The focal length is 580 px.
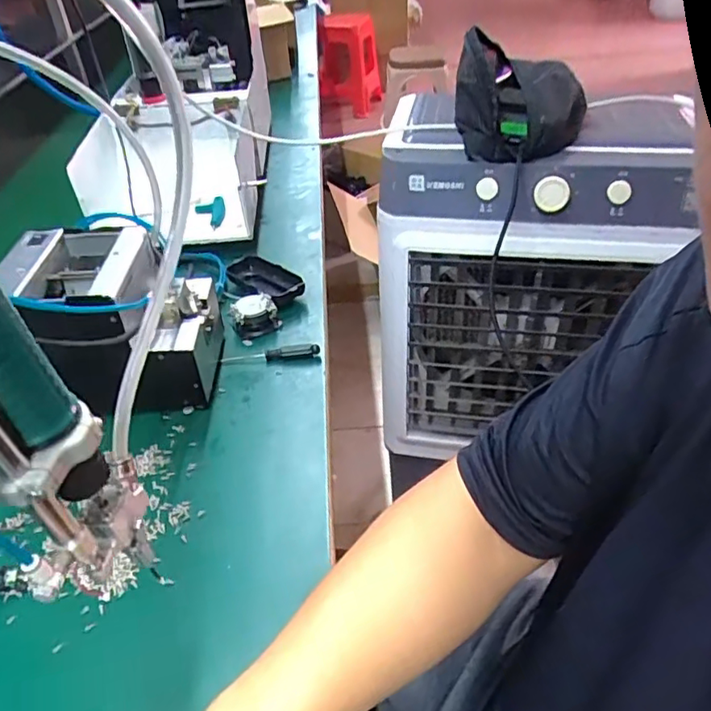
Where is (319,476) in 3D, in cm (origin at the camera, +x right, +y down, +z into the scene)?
(-3.3, 11.1, 52.9)

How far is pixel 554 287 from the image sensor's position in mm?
733

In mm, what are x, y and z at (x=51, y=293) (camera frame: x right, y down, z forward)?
(-293, -60, 557)

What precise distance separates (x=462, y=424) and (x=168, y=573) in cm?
57.8

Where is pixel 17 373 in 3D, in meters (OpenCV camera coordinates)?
(-0.140, 0.008, 0.240)

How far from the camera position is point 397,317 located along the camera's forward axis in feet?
2.74

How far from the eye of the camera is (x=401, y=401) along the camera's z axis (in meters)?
0.91

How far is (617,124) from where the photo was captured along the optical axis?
2.456 ft

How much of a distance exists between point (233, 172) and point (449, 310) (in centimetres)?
48.9

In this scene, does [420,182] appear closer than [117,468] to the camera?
No

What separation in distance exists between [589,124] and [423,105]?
0.22 m

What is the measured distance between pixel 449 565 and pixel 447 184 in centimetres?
47.0

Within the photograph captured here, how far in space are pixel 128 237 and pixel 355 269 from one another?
4.893 ft

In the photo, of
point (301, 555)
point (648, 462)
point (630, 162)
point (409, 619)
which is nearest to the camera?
point (648, 462)

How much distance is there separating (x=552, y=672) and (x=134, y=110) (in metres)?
0.84

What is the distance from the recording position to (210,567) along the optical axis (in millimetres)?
469

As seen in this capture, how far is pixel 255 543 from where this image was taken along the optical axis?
48.8 centimetres

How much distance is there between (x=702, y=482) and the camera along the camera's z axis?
0.859 ft

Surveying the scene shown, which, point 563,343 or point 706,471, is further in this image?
point 563,343

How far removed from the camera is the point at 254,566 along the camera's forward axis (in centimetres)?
47.8

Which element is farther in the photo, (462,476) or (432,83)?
(432,83)

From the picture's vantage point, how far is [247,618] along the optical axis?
46.5 cm

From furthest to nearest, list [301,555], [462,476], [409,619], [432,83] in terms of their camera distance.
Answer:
[432,83] → [301,555] → [462,476] → [409,619]
